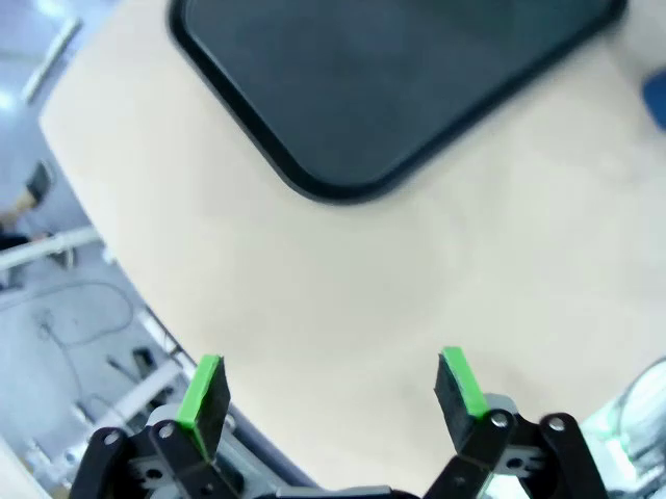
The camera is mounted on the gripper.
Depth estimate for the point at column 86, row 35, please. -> ~118.4 centimeters
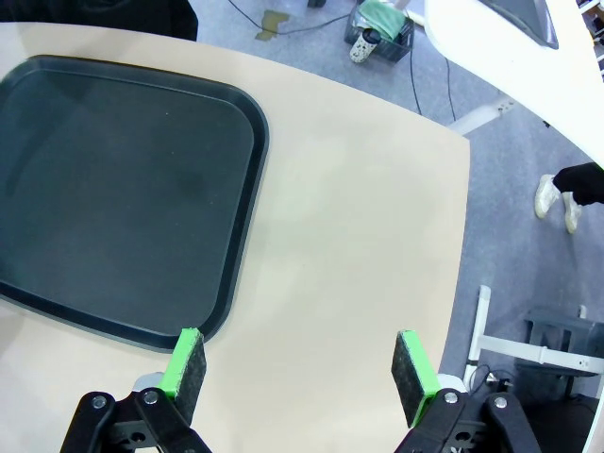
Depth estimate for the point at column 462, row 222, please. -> ~39.1 centimeters
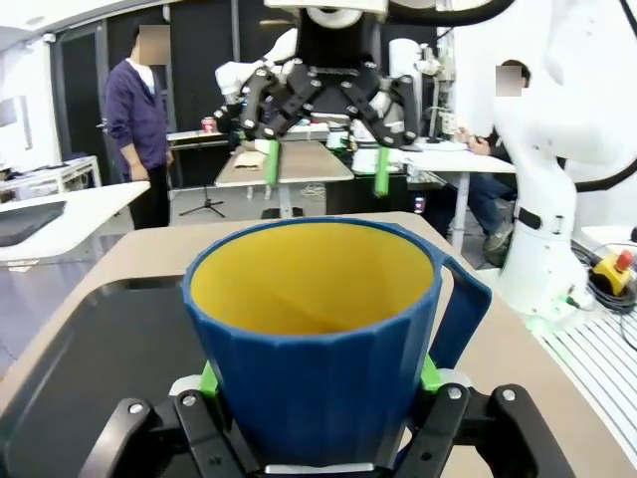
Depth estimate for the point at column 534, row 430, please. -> ~7.4 centimeters
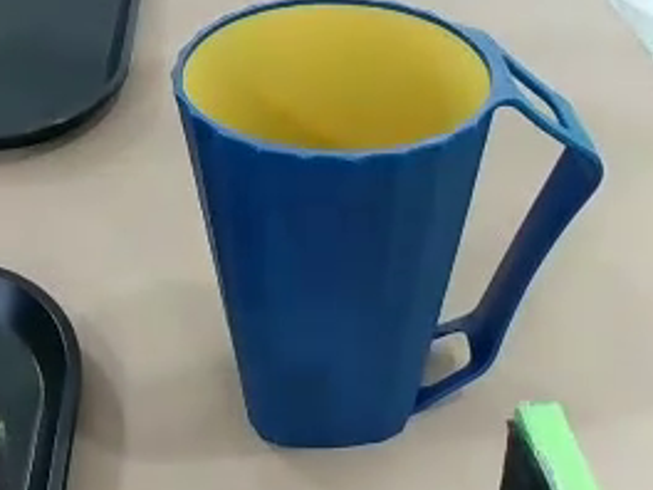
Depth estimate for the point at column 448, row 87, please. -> ~22.9 centimeters
